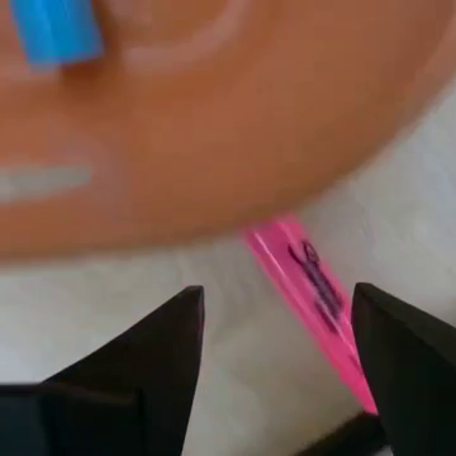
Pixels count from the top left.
left/right distance from the fingertips to the blue marker @ (60, 33)
Answer: 2.2 inches left
How far does the pink marker @ (310, 289) sit to either side of the jaws?
Answer: 0.7 inches right
wrist camera vertical offset from the tool axis to the blue marker @ (60, 33)
Answer: 2.6 inches up
camera to the pink marker @ (310, 289) distance pls
Answer: approximately 5.9 inches
